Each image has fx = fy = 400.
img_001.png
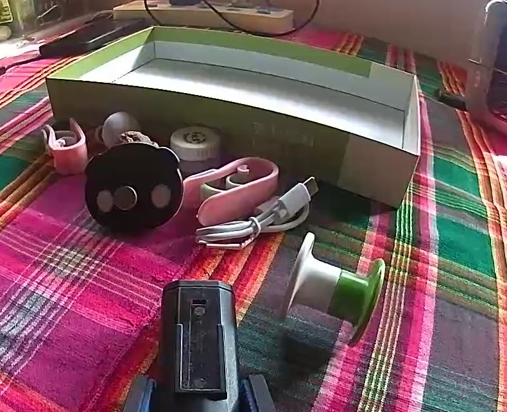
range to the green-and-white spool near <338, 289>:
13 centimeters
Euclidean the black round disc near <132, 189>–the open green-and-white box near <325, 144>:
10 centimeters
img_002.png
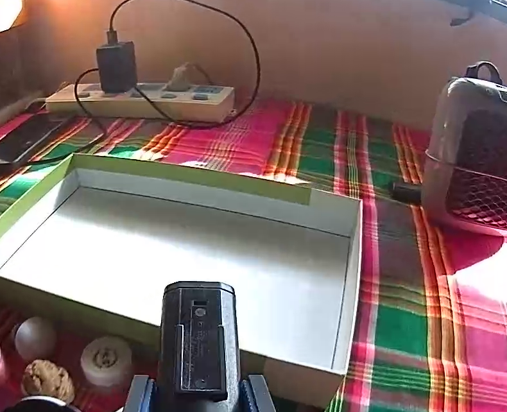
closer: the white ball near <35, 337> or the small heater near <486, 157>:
the white ball
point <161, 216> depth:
30 centimeters
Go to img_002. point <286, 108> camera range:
53 centimeters
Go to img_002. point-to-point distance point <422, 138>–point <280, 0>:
26 centimeters
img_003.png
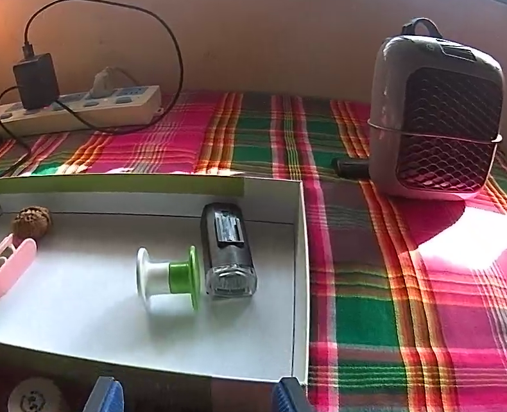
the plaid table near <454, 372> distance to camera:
18 centimeters
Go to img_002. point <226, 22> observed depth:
52 centimeters
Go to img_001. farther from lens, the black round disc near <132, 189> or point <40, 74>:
point <40, 74>
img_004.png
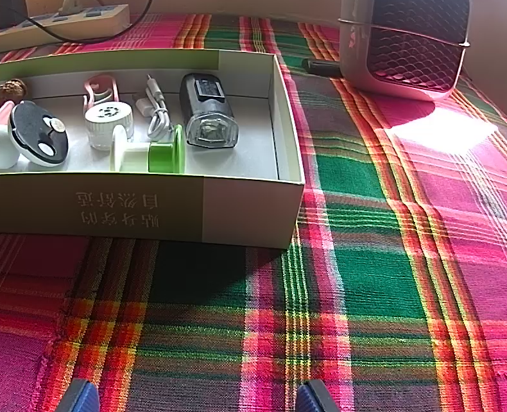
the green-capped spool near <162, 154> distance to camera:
17 centimeters
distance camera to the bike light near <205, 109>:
21 centimeters
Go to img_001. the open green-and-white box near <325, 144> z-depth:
20 centimeters
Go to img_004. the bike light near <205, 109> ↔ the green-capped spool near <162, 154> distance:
5 centimeters
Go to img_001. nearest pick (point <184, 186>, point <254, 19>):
point <184, 186>
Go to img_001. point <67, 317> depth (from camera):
14 centimeters
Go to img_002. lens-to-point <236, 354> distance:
11 centimeters
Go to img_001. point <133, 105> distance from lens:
23 centimeters
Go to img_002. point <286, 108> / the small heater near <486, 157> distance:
30 centimeters
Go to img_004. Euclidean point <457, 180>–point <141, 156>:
20 centimeters
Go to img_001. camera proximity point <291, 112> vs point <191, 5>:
point <291, 112>
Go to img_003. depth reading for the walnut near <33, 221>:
24 centimeters
